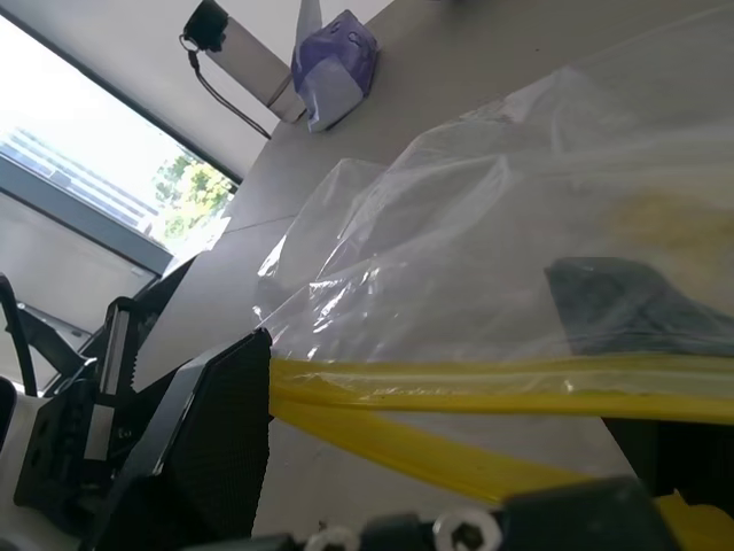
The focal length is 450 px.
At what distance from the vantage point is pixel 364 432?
0.364 feet

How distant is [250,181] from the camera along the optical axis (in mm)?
718

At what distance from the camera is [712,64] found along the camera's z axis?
202 mm

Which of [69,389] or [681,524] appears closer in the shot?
[681,524]

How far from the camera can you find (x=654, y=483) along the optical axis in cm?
7.9

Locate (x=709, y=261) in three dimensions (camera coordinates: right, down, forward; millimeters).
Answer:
(97, -4, 125)

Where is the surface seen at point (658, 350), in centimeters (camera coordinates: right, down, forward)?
(7.6, 1.9, 11.5)

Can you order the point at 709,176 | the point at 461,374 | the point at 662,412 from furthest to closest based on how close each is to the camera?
the point at 709,176 → the point at 461,374 → the point at 662,412

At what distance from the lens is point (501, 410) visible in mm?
93

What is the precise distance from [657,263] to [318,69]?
45.5 cm

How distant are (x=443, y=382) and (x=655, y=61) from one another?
0.222 metres

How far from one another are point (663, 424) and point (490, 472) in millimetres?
58

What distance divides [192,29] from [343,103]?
0.915 ft

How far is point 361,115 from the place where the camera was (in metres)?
0.499

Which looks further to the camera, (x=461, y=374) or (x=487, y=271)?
(x=487, y=271)

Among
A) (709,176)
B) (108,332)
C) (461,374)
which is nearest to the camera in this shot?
(461,374)

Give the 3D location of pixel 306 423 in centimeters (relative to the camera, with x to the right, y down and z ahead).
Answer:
(-1.4, 3.6, 11.1)

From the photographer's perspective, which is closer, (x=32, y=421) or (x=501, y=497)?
(x=501, y=497)

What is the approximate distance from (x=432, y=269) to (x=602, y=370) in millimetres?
101

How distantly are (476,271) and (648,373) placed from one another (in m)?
0.091

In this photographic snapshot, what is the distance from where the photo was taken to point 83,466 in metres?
0.173

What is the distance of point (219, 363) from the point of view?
85 mm

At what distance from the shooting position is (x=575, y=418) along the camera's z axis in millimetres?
165
